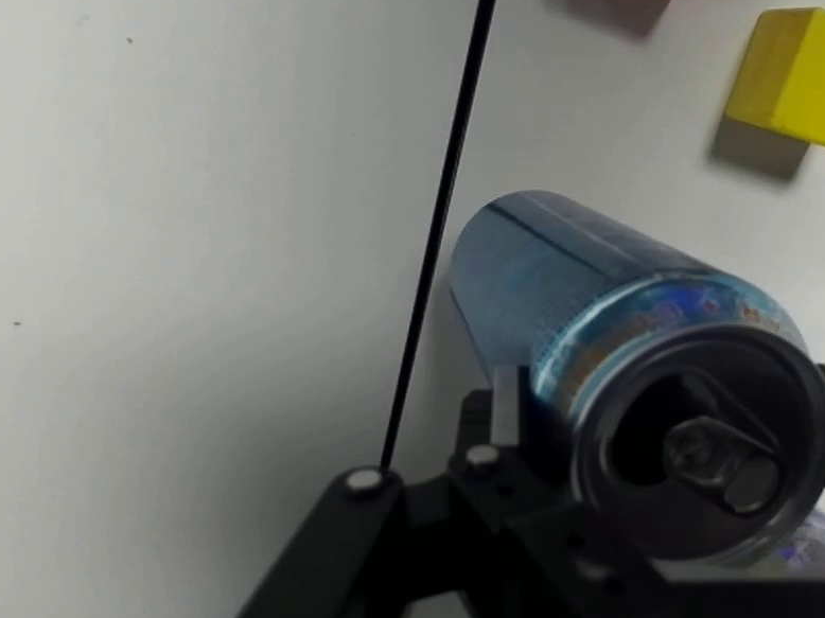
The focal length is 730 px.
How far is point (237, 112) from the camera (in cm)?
32.2
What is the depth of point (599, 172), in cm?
35.4
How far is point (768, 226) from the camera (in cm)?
37.6
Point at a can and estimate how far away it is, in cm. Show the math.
Location: (677, 384)
Opposite edges: (567, 461), (714, 268)
Size in pixels = √((714 - 567)² + (461 - 268)²) = 243 px
Physical size ≈ 5.0 cm
Depth = focal length · physical size / size in pixels = 730 · 5.0 / 243 = 15.0 cm
